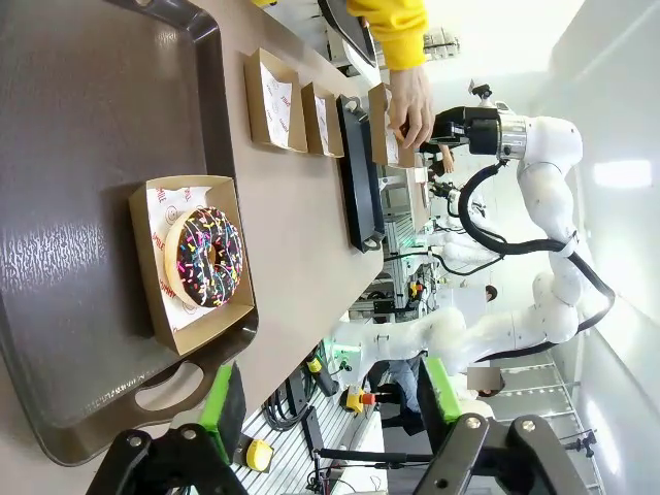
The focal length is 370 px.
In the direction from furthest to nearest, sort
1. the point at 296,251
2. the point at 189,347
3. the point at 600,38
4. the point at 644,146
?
the point at 600,38 > the point at 644,146 > the point at 296,251 > the point at 189,347

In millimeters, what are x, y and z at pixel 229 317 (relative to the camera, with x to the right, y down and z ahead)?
(-102, 66, 371)

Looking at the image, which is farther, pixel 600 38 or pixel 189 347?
pixel 600 38

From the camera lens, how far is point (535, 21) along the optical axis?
3448 millimetres

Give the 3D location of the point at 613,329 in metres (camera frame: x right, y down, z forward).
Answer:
(2.513, 0.681, 2.585)

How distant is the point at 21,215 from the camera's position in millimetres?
188

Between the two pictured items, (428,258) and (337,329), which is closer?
(337,329)

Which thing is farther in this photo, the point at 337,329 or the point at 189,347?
the point at 337,329

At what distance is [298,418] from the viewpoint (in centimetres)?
83.9

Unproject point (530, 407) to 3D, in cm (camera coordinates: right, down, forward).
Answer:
(226.2, 174.6, 353.0)

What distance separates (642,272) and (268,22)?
9.806 ft

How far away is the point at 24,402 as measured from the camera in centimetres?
16.1

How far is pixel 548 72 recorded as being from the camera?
365.2cm

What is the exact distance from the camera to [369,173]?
104.5cm

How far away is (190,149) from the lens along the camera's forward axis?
1.193ft

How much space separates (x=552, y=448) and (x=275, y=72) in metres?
0.605

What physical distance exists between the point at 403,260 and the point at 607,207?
6.760ft

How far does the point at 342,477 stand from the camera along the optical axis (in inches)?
38.26

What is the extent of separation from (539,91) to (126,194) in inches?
198.14

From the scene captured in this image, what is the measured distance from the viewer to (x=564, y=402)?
338.7cm

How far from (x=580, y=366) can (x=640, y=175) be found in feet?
7.225

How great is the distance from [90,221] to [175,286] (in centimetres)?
9.5

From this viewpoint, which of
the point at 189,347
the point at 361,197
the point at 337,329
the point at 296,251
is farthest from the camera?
the point at 337,329
